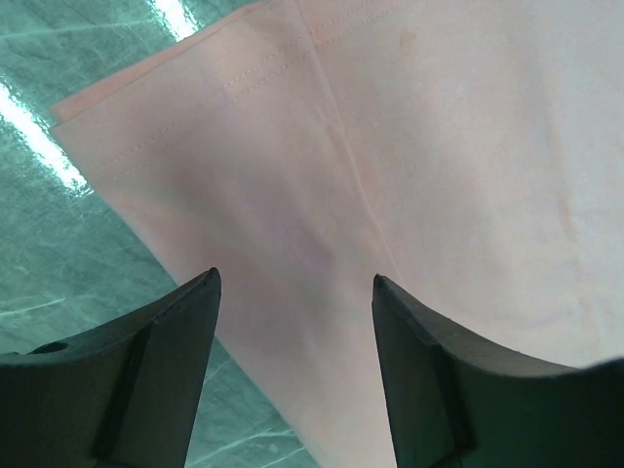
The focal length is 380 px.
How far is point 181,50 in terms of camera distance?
155 millimetres

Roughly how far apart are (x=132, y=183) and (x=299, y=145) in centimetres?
7.8

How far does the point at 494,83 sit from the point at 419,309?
16.0 centimetres

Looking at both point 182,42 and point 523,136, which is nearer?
point 182,42

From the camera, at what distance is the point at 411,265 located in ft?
0.753

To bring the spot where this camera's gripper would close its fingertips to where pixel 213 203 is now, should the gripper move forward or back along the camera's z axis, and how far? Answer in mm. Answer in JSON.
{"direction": "forward", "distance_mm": 31}

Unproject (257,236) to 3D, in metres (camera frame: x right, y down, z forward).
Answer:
(-0.027, 0.000, 0.193)

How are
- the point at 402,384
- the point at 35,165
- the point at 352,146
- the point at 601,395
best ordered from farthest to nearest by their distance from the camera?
the point at 352,146 → the point at 35,165 → the point at 402,384 → the point at 601,395

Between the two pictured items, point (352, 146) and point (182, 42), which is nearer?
point (182, 42)

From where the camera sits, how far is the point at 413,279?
0.233 meters

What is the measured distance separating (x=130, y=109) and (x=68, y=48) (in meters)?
0.029

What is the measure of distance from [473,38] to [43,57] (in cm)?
19.4

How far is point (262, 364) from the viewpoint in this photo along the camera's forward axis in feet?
0.721

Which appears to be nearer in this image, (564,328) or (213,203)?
(213,203)

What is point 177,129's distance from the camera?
0.165 metres

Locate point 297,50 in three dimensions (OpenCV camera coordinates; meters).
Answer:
(-0.006, -0.083, 0.169)

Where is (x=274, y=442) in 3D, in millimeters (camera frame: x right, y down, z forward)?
(-23, 132, 243)

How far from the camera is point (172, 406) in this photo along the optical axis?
10.1 centimetres

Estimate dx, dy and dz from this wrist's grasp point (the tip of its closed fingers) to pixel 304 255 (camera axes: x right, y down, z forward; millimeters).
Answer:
(3, -7, 55)

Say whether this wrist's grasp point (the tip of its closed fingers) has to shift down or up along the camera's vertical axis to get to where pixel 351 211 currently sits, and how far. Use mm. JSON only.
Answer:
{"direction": "up", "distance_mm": 31}

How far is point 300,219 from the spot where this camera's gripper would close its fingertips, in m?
0.055

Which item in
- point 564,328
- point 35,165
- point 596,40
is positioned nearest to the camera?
point 35,165

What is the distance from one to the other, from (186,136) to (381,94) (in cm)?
9.6

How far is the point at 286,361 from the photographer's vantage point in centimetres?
22.4

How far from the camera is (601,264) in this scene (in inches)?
11.29

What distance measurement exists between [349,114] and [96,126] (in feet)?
0.368

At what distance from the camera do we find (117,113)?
156 millimetres
